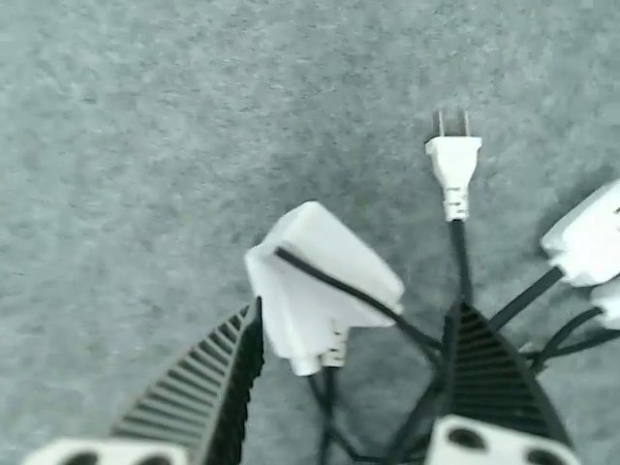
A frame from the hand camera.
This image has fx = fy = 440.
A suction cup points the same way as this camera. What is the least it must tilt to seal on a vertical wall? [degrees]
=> 79°
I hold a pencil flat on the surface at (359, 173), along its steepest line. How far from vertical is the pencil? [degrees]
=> 90°
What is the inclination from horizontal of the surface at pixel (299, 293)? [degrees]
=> 15°
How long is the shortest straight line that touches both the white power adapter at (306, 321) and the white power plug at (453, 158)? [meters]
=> 0.046 metres
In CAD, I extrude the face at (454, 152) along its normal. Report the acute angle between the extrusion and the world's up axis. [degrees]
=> 7°
